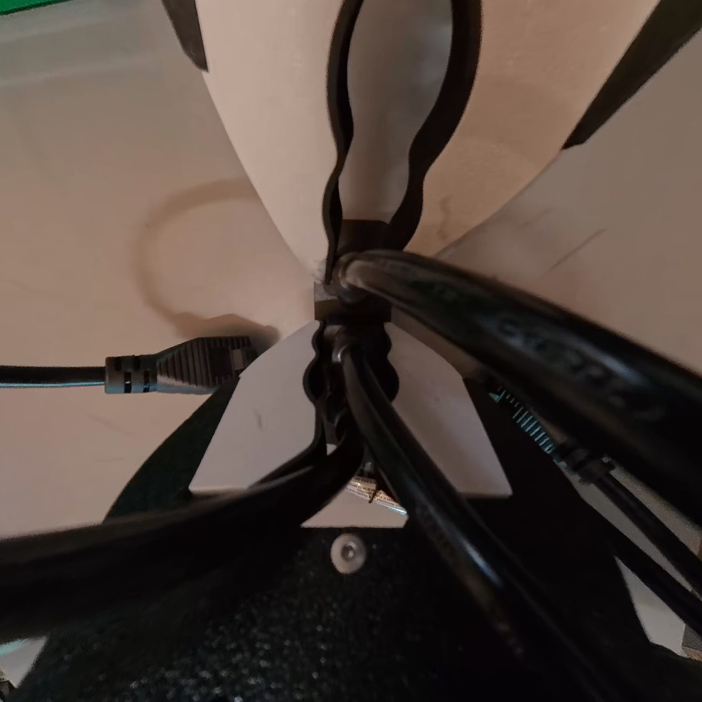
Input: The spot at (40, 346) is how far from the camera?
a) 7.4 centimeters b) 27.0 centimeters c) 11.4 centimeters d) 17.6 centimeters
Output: d
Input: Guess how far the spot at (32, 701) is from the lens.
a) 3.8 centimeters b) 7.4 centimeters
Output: a
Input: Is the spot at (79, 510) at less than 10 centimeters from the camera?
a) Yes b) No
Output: b
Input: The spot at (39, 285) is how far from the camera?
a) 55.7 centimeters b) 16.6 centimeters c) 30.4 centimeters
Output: b
